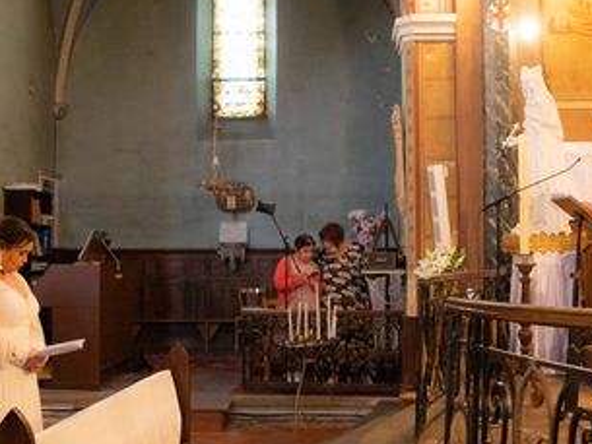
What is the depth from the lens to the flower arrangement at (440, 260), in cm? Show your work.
Edges: (415, 267), (465, 256)
True span across the view ≈ 36.9 cm
Apparent span = √((465 - 415)² + (267 - 256)²) = 51 px
Focal length ≈ 920 px
Distance = focal length × true span / apparent span = 920 × 36.9 / 51 = 665.6 cm
